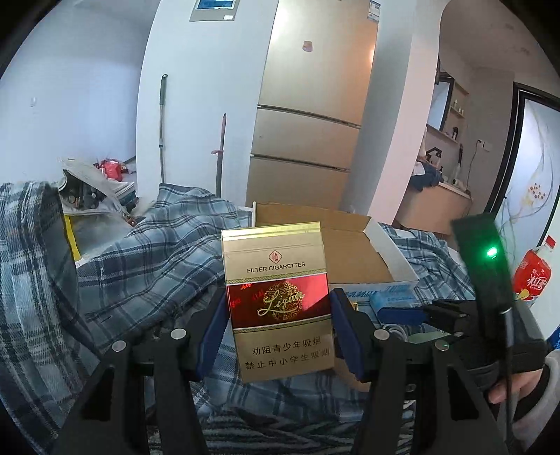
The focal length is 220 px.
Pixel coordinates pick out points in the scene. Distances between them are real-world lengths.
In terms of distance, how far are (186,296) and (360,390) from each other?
0.20 meters

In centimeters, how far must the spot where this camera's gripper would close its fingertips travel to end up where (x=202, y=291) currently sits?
11.9

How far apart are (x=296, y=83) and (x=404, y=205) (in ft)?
3.56

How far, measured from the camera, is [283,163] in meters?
1.01

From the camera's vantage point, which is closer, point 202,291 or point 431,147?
point 202,291

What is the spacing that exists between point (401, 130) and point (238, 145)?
1.07m

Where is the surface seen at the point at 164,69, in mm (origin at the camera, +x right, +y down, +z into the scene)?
(-807, -1166, 997)

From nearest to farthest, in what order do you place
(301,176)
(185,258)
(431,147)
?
1. (185,258)
2. (301,176)
3. (431,147)

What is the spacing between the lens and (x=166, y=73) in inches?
40.11

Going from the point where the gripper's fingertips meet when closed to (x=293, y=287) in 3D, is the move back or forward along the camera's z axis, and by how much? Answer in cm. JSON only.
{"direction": "back", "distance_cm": 2.0}

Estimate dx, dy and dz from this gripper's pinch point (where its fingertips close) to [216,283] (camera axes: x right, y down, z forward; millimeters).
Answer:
(-71, 18, 101)

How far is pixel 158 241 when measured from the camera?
0.787ft

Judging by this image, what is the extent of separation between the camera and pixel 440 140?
139.1 cm

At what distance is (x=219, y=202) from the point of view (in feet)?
1.31

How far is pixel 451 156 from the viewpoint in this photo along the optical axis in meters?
1.48

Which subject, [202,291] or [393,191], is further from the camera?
[393,191]

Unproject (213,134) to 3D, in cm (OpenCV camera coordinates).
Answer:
(-46.3, -70.9, 133.3)

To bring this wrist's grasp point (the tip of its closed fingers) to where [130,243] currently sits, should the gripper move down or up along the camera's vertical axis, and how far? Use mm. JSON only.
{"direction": "up", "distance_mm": 27}

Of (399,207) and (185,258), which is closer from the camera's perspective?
(185,258)

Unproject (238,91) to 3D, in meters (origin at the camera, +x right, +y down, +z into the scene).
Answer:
(-0.278, -0.969, 1.183)

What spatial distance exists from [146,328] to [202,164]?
1489 mm

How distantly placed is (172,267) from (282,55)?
3.228 feet

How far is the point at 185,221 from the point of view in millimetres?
311

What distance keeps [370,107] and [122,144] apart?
318.7cm

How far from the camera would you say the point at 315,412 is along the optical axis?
0.13 m

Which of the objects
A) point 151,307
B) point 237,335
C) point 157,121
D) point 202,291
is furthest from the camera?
point 157,121

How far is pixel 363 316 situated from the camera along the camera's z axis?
8.7 cm
